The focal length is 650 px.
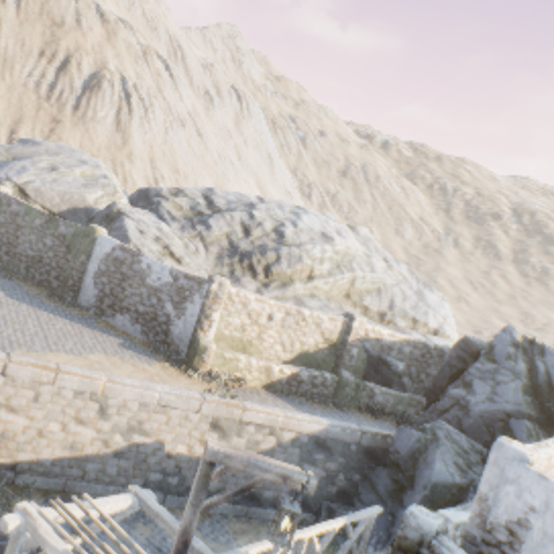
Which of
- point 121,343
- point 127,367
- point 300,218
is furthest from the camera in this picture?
point 300,218

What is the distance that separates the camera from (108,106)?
189ft

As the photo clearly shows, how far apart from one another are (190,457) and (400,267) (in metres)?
21.2

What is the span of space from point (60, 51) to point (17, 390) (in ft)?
167

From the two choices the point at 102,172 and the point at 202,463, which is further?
the point at 102,172

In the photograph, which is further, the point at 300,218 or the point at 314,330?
the point at 300,218

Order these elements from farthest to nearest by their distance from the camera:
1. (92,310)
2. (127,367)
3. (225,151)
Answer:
(225,151) → (92,310) → (127,367)

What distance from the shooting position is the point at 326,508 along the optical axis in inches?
919

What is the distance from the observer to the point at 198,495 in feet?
29.9

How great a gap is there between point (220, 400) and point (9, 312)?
25.4 ft

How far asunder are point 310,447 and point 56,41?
53181mm

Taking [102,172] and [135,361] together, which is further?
[102,172]

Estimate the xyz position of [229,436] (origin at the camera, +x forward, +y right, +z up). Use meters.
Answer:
(21.08, -1.65, -4.78)

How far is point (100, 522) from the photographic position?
12.3 meters

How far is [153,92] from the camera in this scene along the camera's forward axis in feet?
216

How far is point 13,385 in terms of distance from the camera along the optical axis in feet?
57.3

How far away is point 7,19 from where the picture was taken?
58.7 metres

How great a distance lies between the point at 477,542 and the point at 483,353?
1187 cm

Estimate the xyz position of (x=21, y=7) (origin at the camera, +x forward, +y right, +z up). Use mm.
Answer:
(61165, -26468, 27961)

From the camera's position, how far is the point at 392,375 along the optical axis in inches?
1079

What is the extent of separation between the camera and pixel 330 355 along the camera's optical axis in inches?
1037

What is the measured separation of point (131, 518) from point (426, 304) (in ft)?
69.2

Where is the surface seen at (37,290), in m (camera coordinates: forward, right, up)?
(25.74, -9.82, -0.54)
